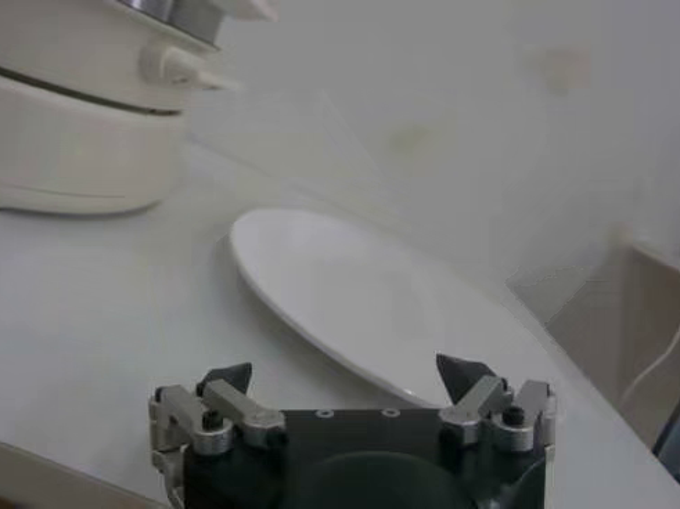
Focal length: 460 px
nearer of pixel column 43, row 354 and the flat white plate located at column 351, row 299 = pixel column 43, row 354
